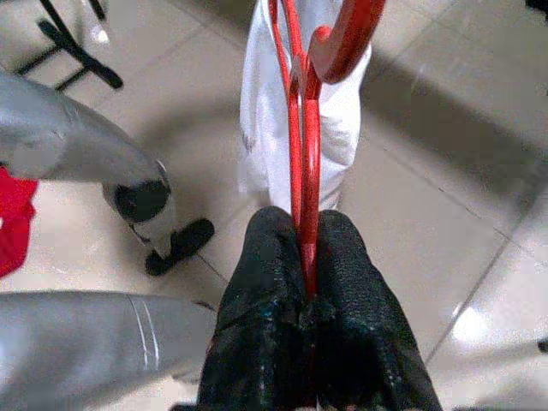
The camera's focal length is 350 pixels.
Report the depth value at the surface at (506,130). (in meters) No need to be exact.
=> 0.99 m or so.
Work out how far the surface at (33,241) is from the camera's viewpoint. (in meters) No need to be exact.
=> About 0.90 m from the camera.
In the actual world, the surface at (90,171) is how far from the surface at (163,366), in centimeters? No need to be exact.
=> It's about 24 cm.
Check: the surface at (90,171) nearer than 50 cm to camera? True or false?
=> true
